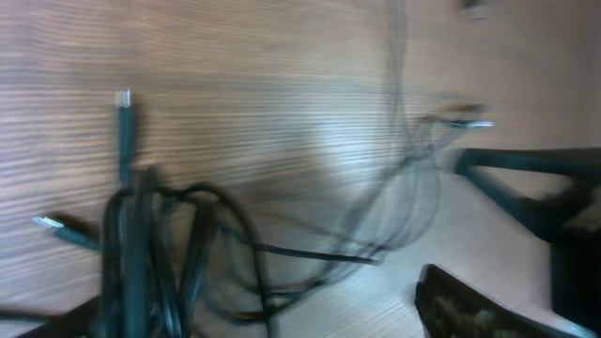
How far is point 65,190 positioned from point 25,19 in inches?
2.72

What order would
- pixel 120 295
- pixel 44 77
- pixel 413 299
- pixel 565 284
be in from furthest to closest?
pixel 413 299
pixel 565 284
pixel 44 77
pixel 120 295

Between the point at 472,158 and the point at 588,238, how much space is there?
7.2 cm

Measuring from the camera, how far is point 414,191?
0.911 ft

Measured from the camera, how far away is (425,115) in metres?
0.279

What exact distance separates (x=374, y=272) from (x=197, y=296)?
14.7 centimetres

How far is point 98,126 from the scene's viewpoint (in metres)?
0.135

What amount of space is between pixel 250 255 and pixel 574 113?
65.6 cm

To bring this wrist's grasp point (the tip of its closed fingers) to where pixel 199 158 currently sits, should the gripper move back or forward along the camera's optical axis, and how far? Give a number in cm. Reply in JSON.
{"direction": "forward", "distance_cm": 6.7}

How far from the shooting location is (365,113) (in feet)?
0.763

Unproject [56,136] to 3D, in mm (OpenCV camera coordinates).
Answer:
(-103, -14, 127)

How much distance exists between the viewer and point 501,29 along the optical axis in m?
0.354

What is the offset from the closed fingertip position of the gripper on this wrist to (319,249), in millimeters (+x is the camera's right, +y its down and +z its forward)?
(14, 23, 122)

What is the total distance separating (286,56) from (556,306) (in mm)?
203

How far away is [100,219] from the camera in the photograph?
13.8cm

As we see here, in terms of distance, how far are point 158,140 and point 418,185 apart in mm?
223

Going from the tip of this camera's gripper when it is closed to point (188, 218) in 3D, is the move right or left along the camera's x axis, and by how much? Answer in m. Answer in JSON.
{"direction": "left", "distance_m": 0.059}

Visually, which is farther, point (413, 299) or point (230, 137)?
point (413, 299)

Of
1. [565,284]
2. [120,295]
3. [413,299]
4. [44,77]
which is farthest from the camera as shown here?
[413,299]

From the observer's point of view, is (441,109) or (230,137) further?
(441,109)

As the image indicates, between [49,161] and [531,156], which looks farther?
[531,156]

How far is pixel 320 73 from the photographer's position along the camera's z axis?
20.4 cm

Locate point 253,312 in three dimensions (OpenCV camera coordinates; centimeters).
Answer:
(-3.0, 8.9, 18.9)

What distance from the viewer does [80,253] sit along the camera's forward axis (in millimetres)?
135

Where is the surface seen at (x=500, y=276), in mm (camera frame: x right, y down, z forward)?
(270, 145, 410)

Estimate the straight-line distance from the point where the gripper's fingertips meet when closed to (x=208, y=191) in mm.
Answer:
90

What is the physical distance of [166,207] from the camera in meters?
0.154
